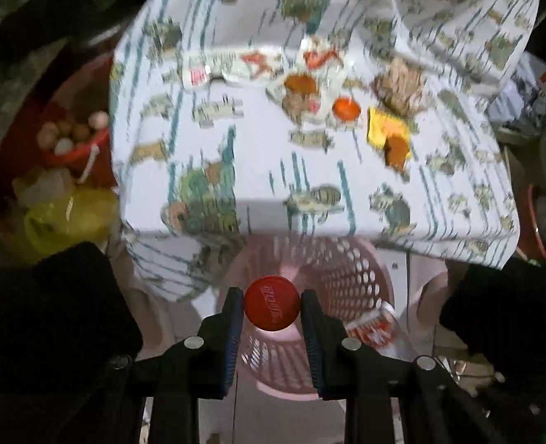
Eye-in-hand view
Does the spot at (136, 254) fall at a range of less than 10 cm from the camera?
No.

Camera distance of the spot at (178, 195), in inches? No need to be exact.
Approximately 8 in.

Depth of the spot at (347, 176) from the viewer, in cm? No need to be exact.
Approximately 23 cm.

